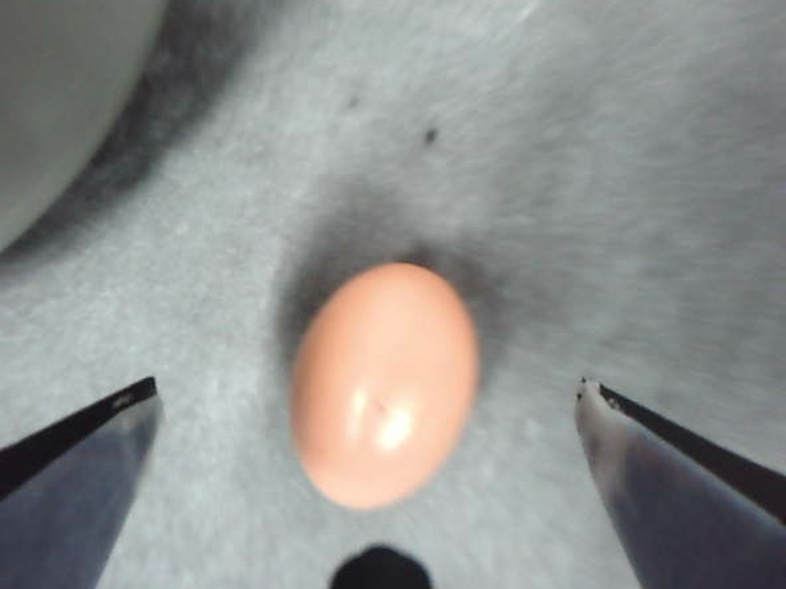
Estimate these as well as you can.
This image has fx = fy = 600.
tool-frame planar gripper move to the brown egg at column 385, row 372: Right by 3 mm / up by 2 mm
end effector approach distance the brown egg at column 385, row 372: 6 mm
